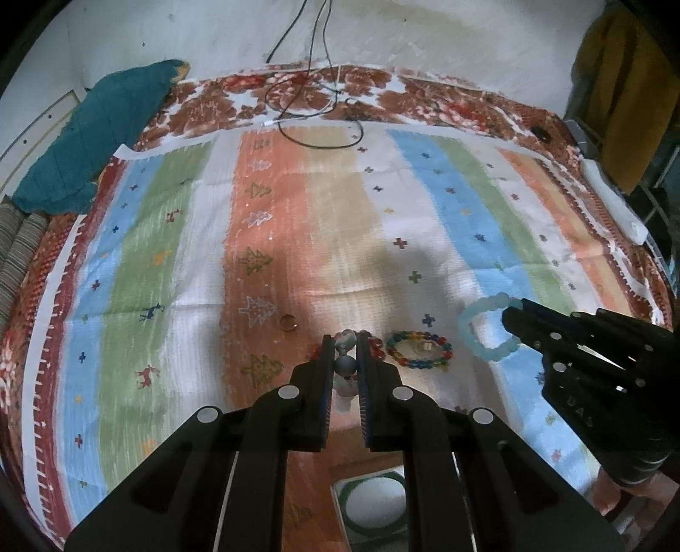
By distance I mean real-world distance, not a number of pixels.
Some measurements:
What's the distance between the spot at pixel x=406, y=333 and the spot at pixel x=429, y=192? Answer in a sentence.
Answer: The estimated distance from the spot at pixel x=429, y=192 to the spot at pixel x=406, y=333 is 0.258 m.
From where this photo was taken, how far away is the spot at pixel x=536, y=109? Answer in a sentence.
Answer: The range from the camera to the spot at pixel x=536, y=109 is 0.708 m.
is the spot at pixel x=210, y=381 further away than 0.1 m from cam
Answer: yes
Distance of the spot at pixel x=406, y=333 from the lens? Answer in a sentence.
Answer: By my estimate, the spot at pixel x=406, y=333 is 0.279 m from the camera.
what is distance of the spot at pixel x=253, y=364 to the camera
Answer in a sentence.
Answer: From the viewpoint of this photo, the spot at pixel x=253, y=364 is 0.238 m away.
what's the real distance the spot at pixel x=253, y=364 to the spot at pixel x=323, y=212
Answer in a sentence.
Answer: Taking depth into account, the spot at pixel x=253, y=364 and the spot at pixel x=323, y=212 are 0.224 m apart.
Let me know the depth of the spot at pixel x=323, y=212. Answer in a sentence.
Answer: The distance from the camera to the spot at pixel x=323, y=212 comes out to 0.360 m.
